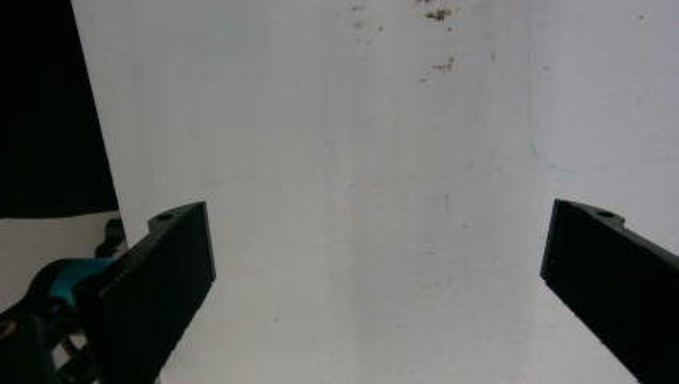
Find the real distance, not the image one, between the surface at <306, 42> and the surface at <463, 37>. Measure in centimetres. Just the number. 10.8
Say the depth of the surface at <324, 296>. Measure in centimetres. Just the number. 27.1
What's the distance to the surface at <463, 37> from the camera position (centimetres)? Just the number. 23.8
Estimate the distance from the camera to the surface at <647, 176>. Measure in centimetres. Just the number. 26.1
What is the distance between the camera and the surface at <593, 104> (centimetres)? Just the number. 25.0
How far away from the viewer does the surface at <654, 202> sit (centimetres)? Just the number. 26.5
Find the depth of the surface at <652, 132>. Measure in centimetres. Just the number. 25.4
